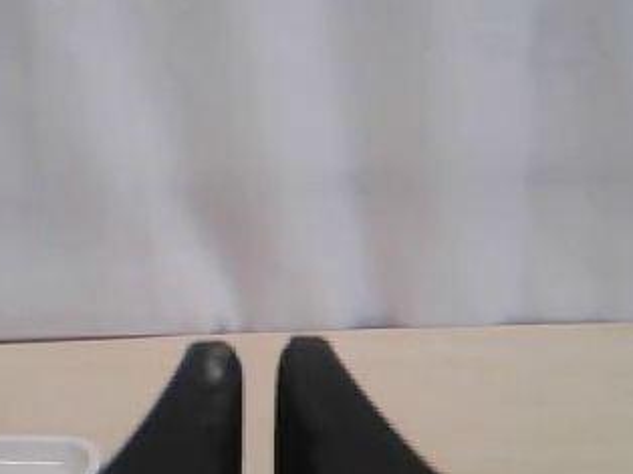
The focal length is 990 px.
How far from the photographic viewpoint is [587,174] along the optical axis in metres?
0.697

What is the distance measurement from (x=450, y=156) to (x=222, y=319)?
20.4 centimetres

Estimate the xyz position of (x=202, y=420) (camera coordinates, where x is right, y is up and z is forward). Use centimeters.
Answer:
(-1.1, -1.8, 9.6)

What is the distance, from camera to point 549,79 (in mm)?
671

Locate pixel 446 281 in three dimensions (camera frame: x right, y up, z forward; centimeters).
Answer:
(9.2, -3.1, 72.6)

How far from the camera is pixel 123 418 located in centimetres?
62.7

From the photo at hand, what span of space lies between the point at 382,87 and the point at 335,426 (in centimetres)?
58.9

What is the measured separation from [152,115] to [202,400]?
589mm

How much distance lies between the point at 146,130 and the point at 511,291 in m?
0.284

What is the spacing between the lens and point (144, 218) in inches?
27.67

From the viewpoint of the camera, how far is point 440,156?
0.689 meters

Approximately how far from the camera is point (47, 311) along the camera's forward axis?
73.0cm

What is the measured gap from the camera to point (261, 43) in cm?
65.7

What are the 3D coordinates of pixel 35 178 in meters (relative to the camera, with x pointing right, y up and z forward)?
(-0.199, 0.041, 0.690)

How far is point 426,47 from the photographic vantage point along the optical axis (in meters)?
0.661

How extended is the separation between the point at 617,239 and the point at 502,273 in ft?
0.264

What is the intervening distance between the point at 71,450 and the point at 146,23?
0.913 ft

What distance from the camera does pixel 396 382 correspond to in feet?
2.174
